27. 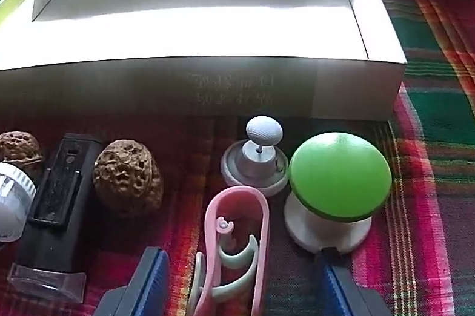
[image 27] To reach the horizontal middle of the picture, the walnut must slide right.
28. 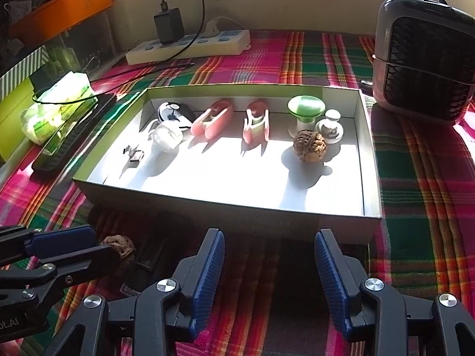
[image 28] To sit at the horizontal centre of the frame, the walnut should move left.
